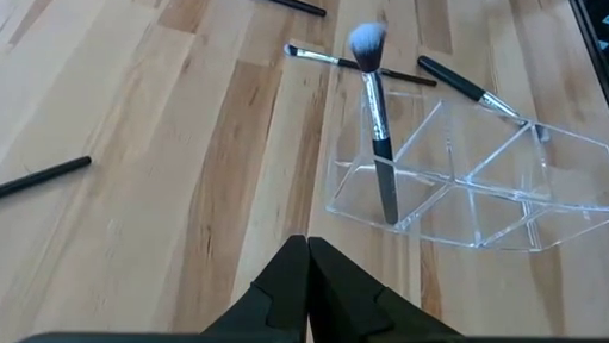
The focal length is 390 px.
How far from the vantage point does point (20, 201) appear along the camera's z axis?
0.802ft

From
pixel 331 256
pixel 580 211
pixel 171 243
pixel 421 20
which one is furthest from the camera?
pixel 421 20

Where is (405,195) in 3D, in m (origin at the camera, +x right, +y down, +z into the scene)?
(0.082, 0.020, 0.321)

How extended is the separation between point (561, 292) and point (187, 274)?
0.936ft

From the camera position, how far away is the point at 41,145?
0.269 metres

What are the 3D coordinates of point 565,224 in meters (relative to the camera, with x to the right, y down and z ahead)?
(0.226, 0.046, 0.347)

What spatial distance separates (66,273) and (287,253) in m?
0.205

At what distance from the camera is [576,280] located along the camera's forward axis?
1.042 ft

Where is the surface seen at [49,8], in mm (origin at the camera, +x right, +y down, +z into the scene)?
(-232, -148, 340)

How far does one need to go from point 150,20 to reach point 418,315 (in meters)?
0.377

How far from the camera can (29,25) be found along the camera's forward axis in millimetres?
324

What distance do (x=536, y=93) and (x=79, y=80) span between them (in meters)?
0.454

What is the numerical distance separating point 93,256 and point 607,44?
2.849ft

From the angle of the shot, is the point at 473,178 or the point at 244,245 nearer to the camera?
the point at 244,245

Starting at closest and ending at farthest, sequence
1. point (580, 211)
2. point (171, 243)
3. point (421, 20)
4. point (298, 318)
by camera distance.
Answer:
point (298, 318) → point (171, 243) → point (580, 211) → point (421, 20)

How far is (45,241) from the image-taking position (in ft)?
0.772

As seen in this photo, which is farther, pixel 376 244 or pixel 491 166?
pixel 491 166

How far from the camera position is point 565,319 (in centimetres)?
29.6

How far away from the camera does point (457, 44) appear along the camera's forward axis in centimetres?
45.0

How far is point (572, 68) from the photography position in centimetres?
47.8

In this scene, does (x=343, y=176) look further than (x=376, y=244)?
Yes

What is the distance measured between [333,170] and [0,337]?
24.7cm

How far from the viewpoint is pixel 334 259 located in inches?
3.53
